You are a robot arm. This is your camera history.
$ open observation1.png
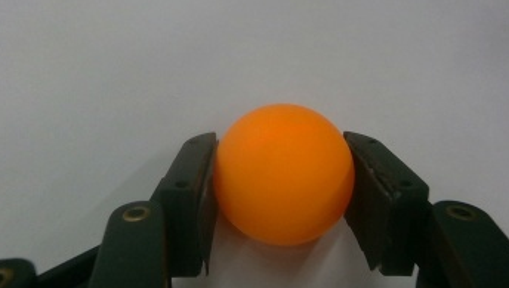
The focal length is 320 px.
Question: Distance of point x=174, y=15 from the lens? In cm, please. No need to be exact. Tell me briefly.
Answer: 16 centimetres or so.

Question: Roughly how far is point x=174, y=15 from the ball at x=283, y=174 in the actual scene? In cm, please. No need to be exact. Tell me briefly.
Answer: It's about 12 centimetres.

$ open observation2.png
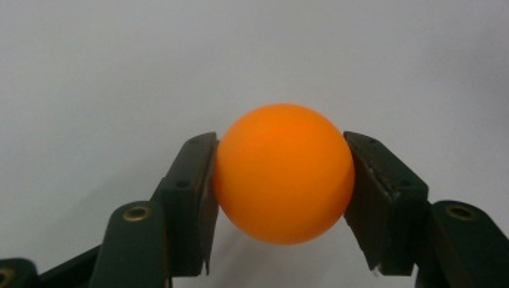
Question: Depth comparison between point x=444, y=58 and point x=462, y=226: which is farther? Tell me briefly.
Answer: Point x=444, y=58 is further away.

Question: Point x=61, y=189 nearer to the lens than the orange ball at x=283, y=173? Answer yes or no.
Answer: No.

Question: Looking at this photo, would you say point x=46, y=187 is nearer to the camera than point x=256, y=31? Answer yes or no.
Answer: Yes.

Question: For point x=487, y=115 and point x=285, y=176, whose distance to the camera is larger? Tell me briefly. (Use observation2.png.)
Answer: point x=487, y=115

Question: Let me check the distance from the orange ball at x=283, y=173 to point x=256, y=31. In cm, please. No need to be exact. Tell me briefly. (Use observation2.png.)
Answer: It comes to 17 centimetres.

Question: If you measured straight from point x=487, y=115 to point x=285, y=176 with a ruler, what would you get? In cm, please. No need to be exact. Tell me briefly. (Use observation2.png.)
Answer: Best guess: 20 centimetres.

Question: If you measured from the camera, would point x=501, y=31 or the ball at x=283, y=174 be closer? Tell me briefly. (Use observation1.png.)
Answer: The ball at x=283, y=174, by the look of it.

